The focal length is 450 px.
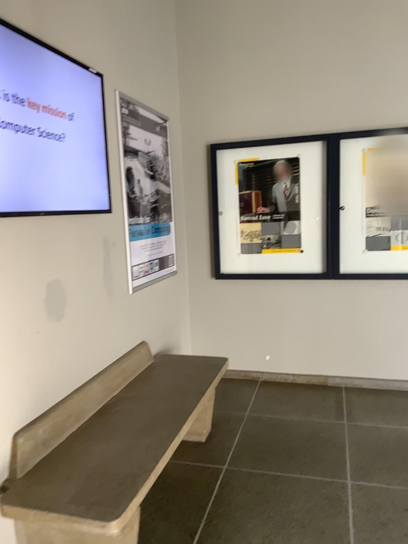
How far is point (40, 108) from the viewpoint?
6.28 ft

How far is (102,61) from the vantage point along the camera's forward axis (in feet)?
8.36

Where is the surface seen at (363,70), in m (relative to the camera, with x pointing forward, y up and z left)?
(3.36, 1.48, -1.17)

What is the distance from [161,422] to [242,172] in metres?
2.23

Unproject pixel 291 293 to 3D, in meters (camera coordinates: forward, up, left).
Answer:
(3.76, -0.19, -0.72)

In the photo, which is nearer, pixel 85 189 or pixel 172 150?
pixel 85 189

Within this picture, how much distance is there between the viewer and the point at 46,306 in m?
2.06

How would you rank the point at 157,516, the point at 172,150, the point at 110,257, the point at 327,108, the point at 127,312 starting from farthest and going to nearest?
the point at 172,150, the point at 327,108, the point at 127,312, the point at 110,257, the point at 157,516

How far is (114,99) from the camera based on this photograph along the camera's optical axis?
269 centimetres

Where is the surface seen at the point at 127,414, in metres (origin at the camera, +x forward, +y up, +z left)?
(2.30, -0.73, 0.39)

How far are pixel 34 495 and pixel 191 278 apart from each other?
7.98 ft

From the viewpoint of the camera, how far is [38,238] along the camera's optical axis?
2.01 meters

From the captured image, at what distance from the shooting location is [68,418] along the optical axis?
2137mm

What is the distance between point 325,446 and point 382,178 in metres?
1.98

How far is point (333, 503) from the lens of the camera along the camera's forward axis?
2.25 m

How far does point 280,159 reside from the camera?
3621mm

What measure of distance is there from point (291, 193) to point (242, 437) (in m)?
1.90

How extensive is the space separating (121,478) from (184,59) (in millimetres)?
3215

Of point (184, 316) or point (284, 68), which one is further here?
point (184, 316)

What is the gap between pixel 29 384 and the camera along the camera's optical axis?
195 centimetres

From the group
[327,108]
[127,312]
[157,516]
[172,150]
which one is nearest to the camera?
[157,516]

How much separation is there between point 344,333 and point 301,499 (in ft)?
5.44

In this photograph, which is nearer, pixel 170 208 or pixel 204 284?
pixel 170 208
